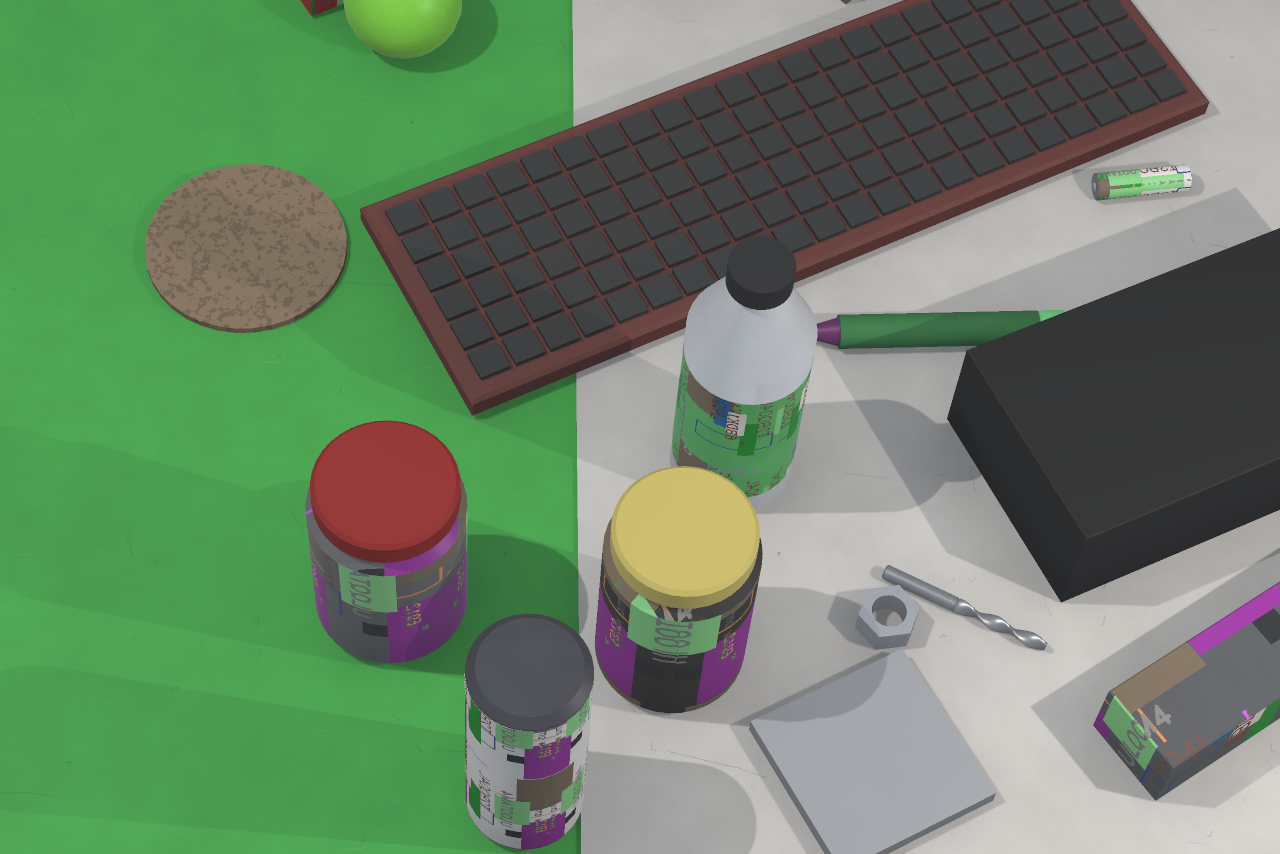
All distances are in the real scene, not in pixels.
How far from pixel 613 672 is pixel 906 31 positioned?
41.5cm

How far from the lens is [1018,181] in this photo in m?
1.393

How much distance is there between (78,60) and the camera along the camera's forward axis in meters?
1.418

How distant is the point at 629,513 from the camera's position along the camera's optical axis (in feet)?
3.792

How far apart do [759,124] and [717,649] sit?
0.332m

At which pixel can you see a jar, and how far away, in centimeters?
(388, 541), 115.2 centimeters

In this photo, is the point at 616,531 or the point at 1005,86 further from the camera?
the point at 1005,86

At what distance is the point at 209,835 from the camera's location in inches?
47.11

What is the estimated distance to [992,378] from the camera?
126.6 cm

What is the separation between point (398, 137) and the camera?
140.3 centimetres

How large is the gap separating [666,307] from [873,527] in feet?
0.501

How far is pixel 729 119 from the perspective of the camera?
1.397 metres

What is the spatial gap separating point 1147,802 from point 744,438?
0.248 m

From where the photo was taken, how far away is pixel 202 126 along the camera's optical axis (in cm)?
140.0

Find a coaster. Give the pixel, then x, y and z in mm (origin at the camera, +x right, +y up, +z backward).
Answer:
(246, 248), at (-199, 90, -1356)

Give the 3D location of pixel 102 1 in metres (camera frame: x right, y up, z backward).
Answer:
(-0.288, 0.228, -1.439)

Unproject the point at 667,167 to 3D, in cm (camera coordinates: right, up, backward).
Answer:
(1.4, 13.4, -138.2)

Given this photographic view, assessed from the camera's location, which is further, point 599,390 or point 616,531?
point 599,390

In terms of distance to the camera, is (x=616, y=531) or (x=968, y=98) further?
(x=968, y=98)
